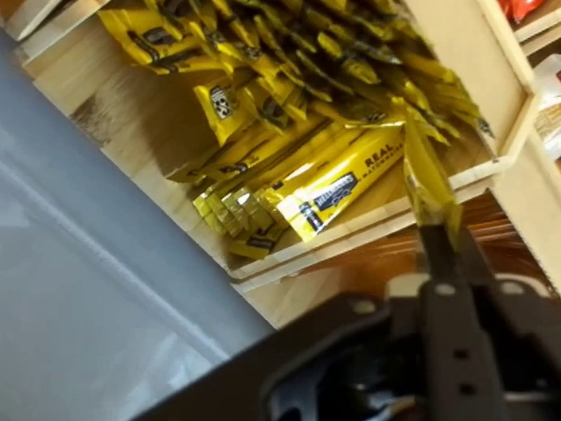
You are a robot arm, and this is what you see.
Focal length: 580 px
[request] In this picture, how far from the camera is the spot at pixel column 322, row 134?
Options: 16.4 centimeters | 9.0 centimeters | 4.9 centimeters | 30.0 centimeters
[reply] 30.0 centimeters
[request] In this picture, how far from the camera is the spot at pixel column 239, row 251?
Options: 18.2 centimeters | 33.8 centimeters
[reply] 33.8 centimeters
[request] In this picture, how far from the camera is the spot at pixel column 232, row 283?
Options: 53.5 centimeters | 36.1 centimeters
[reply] 36.1 centimeters
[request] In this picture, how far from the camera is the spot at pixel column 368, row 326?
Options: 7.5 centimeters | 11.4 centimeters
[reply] 11.4 centimeters
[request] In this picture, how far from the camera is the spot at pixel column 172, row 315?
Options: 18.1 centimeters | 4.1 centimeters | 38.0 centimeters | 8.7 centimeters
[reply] 38.0 centimeters
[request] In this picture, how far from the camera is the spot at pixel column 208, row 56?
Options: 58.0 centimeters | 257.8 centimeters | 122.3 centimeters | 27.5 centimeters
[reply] 27.5 centimeters
